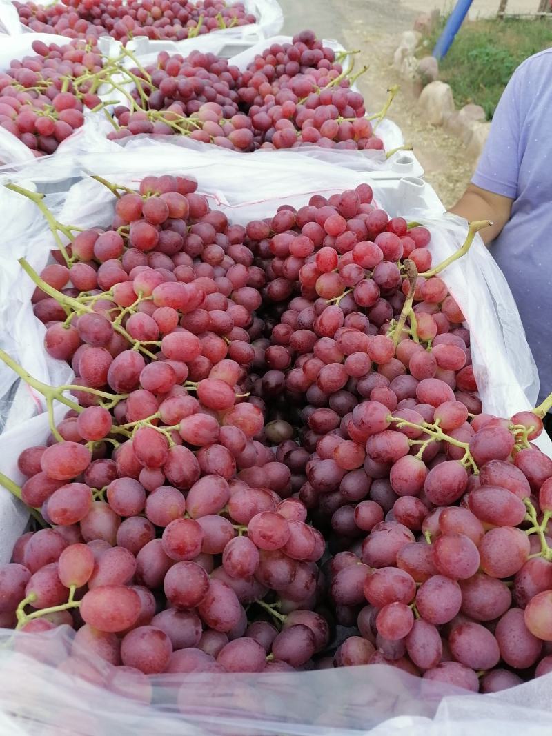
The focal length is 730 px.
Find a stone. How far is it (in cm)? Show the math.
Location: (437, 102)
Edge pixels: (435, 124), (438, 80)
Apparent span = sqrt((438 - 435)^2 + (124 - 80)^2) = 44 px
True span ≈ 16.0 cm
Distance from the camera = focal length * true span / apparent span = 730 * 16.0 / 44 = 265.5 cm
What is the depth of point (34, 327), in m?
0.767
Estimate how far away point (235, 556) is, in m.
0.609
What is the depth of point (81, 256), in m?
0.815
